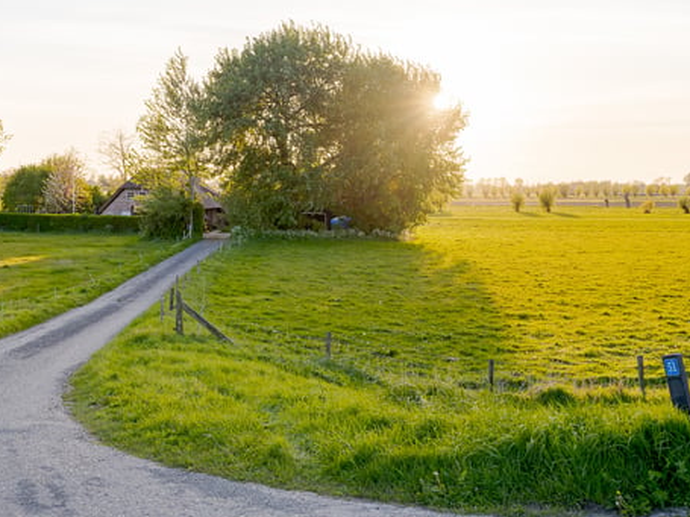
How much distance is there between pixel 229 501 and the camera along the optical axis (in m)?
8.54

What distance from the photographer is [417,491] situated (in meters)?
8.57

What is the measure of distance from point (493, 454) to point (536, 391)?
267 inches

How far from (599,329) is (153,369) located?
1607 cm

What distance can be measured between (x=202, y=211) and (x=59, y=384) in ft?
157

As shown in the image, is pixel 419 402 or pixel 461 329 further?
pixel 461 329

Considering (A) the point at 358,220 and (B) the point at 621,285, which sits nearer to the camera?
(B) the point at 621,285

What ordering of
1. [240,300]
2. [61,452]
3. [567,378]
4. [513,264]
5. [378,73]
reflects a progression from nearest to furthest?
[61,452] < [567,378] < [240,300] < [513,264] < [378,73]

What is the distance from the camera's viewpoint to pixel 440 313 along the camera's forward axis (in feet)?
91.5

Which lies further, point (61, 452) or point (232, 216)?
point (232, 216)

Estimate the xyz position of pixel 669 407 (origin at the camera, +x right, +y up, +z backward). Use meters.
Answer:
(4.45, -2.03, -9.76)

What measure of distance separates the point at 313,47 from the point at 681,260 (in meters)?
32.0

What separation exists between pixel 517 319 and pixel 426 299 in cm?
496

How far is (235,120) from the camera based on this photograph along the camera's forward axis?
56.7 meters

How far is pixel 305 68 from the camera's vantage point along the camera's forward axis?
56.5 m

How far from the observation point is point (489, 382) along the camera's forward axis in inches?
618

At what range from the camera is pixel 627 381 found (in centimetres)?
1781

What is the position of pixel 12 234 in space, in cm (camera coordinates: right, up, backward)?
(-3332, 247, -7041)

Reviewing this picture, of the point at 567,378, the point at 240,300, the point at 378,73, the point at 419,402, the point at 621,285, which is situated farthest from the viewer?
the point at 378,73

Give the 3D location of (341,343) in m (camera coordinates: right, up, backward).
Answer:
(-0.10, -2.63, -22.08)

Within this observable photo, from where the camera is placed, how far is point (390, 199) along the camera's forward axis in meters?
58.3

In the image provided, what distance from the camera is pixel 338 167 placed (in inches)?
2230

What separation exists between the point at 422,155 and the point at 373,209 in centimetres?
624
